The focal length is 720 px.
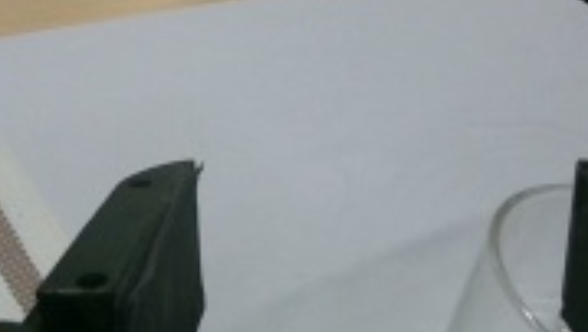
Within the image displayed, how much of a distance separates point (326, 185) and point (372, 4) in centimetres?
19.5

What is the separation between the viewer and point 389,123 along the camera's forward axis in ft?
1.216

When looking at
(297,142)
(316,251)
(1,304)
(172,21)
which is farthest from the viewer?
(172,21)

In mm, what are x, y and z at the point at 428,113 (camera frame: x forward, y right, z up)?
(385, 74, 29)

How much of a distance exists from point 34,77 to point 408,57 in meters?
0.212

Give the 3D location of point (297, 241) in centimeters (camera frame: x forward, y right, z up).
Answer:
(29.2, 0.2, -3.1)

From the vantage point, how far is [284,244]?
0.288m

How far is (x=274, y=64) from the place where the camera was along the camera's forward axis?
39.4 centimetres

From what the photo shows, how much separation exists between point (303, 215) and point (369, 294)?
4.7 centimetres

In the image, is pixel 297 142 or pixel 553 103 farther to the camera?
pixel 553 103

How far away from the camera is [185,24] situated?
407 millimetres

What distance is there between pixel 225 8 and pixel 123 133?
13.9 cm

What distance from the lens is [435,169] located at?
1.141 ft

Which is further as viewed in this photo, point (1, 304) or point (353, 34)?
point (353, 34)

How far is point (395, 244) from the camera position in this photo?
0.300 m

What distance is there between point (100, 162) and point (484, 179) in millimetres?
182

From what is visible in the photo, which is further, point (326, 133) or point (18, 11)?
point (18, 11)

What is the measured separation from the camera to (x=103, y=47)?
0.373m

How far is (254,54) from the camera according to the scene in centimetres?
39.6

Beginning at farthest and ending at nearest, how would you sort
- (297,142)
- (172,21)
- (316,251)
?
(172,21), (297,142), (316,251)

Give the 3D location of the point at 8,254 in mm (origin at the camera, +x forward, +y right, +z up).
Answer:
(259, -102, -32)

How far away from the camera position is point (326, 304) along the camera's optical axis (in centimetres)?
26.9

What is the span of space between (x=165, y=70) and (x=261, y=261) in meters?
0.134
